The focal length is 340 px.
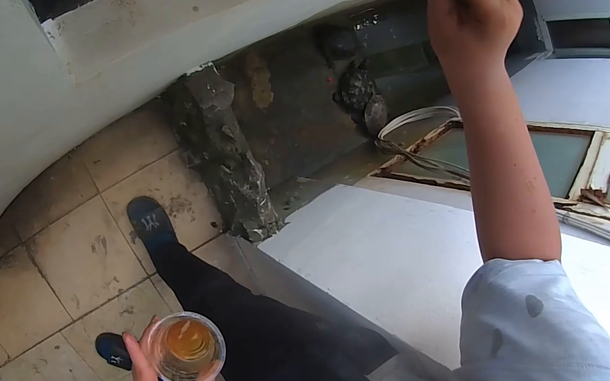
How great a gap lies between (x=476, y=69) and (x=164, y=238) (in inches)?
37.68

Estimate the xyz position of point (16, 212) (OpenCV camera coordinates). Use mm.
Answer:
(-924, 53, 808)

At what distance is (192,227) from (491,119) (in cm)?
103.3

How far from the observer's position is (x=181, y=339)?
1.281ft

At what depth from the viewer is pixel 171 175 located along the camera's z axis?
3.532 ft

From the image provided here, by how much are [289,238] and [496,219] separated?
0.684 metres

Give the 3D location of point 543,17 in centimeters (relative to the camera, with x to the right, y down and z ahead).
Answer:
(238.0, -170.3, 238.6)

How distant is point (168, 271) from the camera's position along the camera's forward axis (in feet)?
2.954

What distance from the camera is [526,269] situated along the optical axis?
27.3 cm

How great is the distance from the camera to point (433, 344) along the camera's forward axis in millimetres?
461

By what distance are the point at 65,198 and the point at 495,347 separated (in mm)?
1154

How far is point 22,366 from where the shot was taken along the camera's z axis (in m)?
0.800

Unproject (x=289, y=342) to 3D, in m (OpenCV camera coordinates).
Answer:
(-0.020, 0.245, 0.514)

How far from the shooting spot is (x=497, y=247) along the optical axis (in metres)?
0.318

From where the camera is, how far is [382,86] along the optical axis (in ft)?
5.696

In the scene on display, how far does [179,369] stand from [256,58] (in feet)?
4.010

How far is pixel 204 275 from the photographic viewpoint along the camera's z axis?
33.51 inches

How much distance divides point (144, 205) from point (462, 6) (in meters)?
1.063
